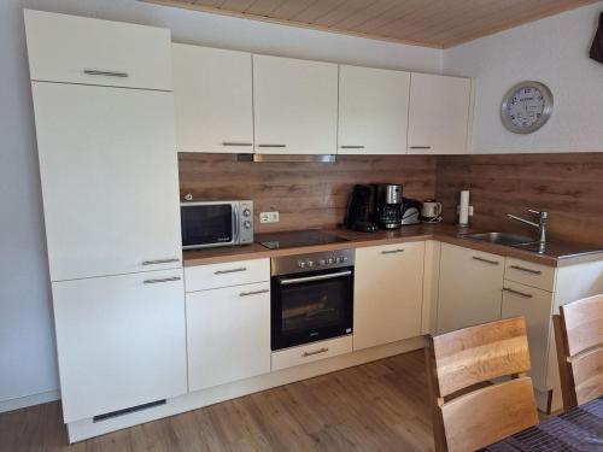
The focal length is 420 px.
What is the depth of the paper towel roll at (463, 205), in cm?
322.1
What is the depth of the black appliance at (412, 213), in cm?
324.8
